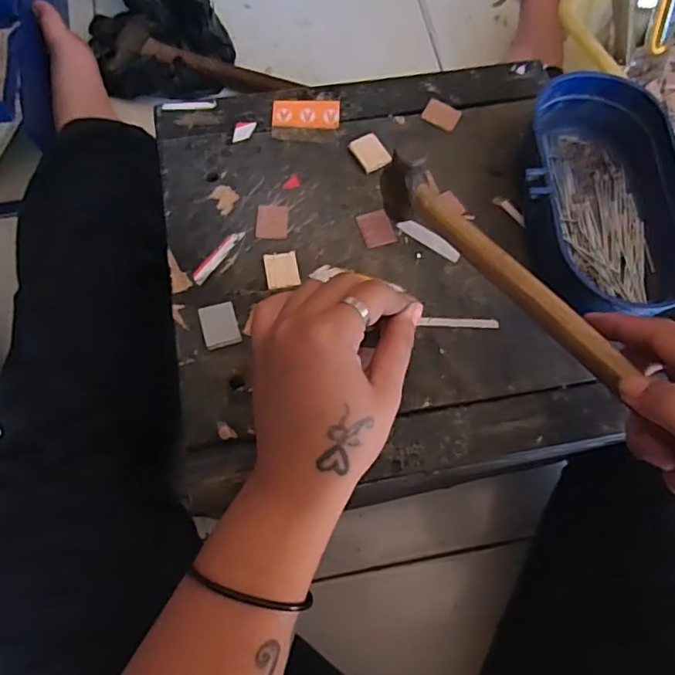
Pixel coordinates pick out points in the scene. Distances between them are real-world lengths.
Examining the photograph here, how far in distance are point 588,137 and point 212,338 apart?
0.28m

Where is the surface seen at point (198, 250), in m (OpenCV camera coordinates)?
(-0.085, -0.053, 0.346)

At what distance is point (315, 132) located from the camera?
38.2cm

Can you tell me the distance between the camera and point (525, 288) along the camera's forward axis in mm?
282

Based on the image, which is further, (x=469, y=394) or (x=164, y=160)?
(x=164, y=160)

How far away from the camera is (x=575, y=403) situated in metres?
0.32

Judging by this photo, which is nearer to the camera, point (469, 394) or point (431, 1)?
point (469, 394)

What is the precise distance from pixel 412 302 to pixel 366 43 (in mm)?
517

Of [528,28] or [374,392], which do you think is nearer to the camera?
[374,392]

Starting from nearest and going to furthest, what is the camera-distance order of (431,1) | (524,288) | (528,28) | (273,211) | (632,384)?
(632,384) < (524,288) < (273,211) < (528,28) < (431,1)

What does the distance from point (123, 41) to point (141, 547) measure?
557 millimetres

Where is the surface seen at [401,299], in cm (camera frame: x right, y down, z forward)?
(3.3, -2.0, 28.9)

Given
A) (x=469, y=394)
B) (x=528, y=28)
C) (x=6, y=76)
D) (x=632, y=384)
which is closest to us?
(x=632, y=384)

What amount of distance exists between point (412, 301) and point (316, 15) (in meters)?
0.56

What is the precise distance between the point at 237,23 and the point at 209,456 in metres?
0.60

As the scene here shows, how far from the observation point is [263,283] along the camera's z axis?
0.34 m

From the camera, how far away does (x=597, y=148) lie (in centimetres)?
38.2

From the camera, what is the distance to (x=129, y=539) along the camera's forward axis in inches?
14.67

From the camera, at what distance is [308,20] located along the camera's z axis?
0.70 metres

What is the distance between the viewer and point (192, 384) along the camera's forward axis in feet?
1.03

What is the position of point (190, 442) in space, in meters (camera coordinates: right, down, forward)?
(-0.079, 0.056, 0.301)

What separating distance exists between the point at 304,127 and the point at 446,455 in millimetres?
235

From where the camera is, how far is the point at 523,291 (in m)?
0.28
